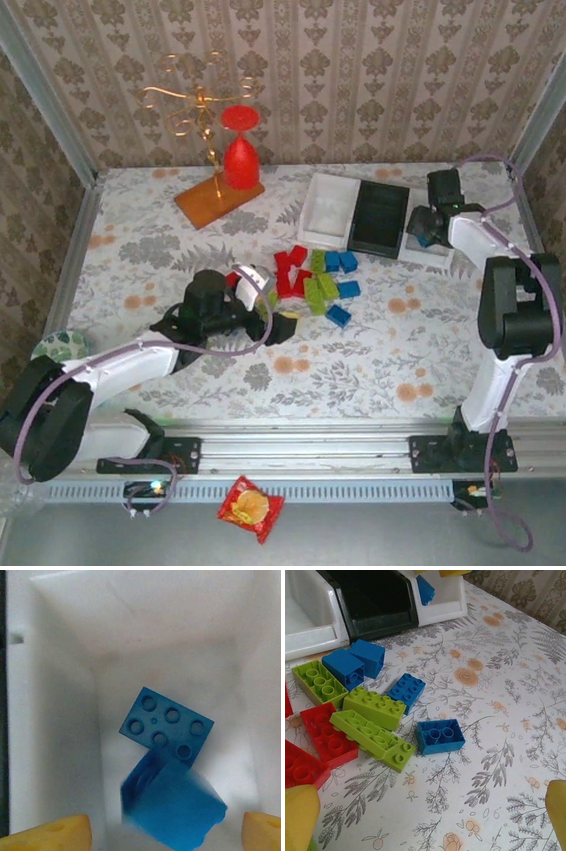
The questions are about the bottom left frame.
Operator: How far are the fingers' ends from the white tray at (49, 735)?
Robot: Roughly 6.3 centimeters.
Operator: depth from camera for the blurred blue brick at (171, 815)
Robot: Roughly 12.0 centimeters.
